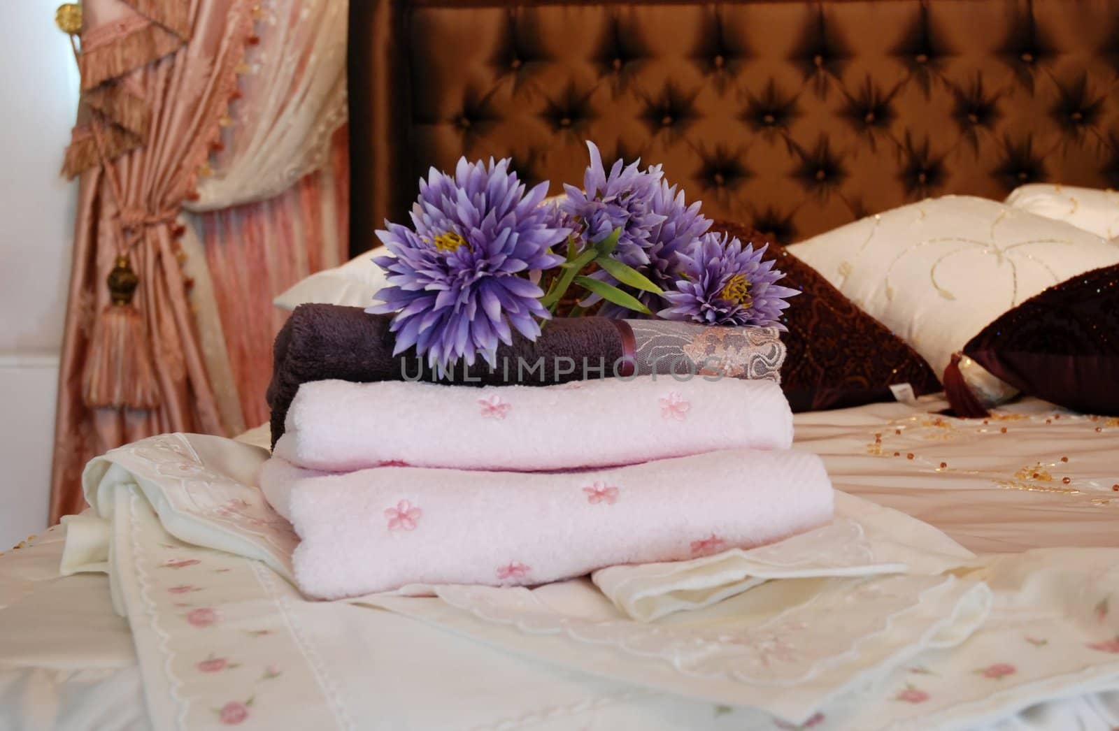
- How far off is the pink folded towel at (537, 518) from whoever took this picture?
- The pink folded towel at (537, 518) sits about 0.85 m away.
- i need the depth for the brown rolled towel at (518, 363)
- Its depth is about 0.94 m.
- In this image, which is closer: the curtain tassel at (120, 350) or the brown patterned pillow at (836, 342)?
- The brown patterned pillow is closer.
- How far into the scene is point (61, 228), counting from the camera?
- Its depth is about 2.09 m.
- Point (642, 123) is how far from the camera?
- It's about 1.96 m away.
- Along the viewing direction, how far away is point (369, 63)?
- It's about 1.88 m away.
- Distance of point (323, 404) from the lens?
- It's about 0.87 m away.
